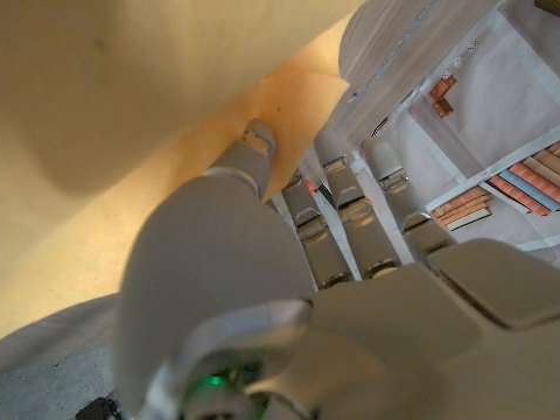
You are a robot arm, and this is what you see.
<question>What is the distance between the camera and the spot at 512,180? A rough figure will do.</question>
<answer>47 centimeters</answer>
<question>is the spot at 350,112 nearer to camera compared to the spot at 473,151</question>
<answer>yes</answer>
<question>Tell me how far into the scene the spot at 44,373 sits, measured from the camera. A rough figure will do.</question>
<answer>61 centimeters</answer>
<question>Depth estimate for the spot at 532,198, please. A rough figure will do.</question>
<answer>46 centimeters</answer>
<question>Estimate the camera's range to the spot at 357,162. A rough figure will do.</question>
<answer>74 centimeters</answer>
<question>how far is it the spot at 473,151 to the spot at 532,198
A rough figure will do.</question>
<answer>13 centimeters</answer>
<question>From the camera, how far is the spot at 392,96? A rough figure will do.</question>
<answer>45 centimeters</answer>
